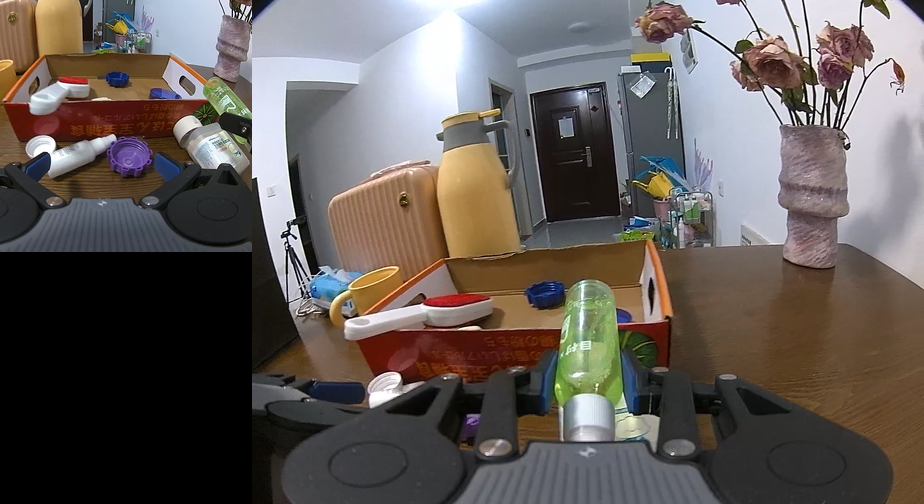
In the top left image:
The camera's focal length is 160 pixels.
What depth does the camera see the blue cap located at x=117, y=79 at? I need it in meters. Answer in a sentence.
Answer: Measured from the camera, the blue cap located at x=117, y=79 is 0.381 meters away.
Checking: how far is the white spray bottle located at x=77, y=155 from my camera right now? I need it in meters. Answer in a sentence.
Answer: Seen from the camera, the white spray bottle located at x=77, y=155 lies at a depth of 0.180 meters.
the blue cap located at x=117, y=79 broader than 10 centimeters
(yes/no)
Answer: No.
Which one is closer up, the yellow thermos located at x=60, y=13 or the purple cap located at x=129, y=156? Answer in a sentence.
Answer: For the yellow thermos located at x=60, y=13 versus the purple cap located at x=129, y=156, closer to the camera is the purple cap.
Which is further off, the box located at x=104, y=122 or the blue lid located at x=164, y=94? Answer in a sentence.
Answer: Of the box located at x=104, y=122 and the blue lid located at x=164, y=94, the one farther from the camera is the blue lid.
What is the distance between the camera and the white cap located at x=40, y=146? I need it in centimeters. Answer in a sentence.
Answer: Seen from the camera, the white cap located at x=40, y=146 lies at a depth of 20.2 centimeters.
